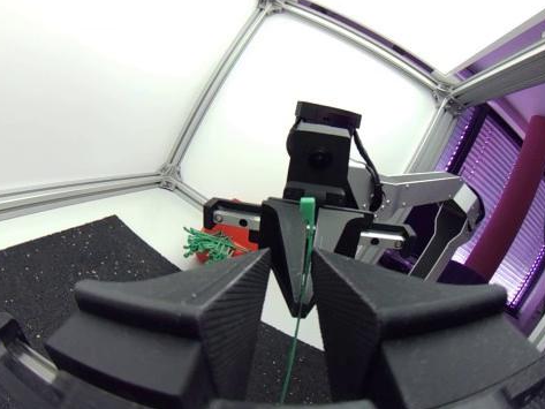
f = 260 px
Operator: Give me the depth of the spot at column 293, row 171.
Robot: 20.1 cm
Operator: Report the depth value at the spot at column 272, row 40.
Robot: 76.1 cm
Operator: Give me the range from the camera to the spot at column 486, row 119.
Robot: 201.2 cm
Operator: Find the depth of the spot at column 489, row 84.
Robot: 44.4 cm
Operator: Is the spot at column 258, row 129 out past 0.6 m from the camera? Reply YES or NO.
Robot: YES
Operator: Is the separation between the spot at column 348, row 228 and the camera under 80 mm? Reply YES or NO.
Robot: NO
